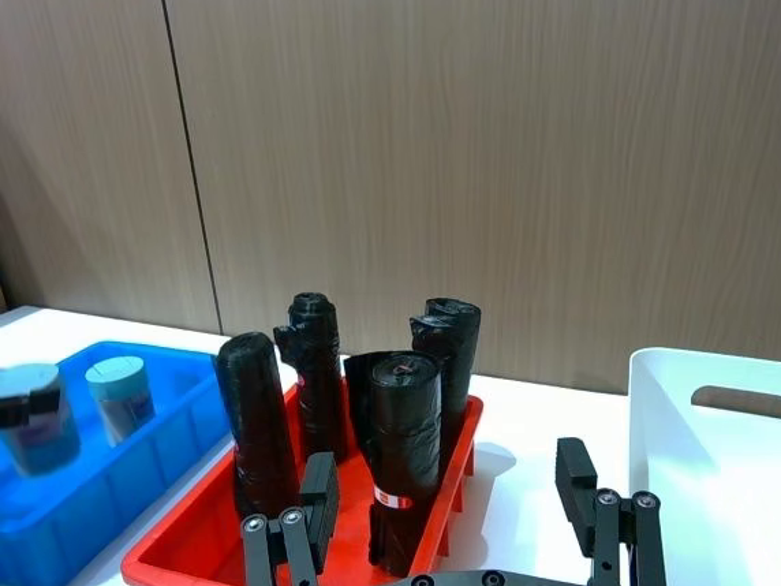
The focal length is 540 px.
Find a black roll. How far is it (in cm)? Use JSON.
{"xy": [247, 373], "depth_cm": 36.0}
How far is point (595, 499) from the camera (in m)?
0.139
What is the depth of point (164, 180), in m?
0.701
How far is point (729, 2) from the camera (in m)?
0.452
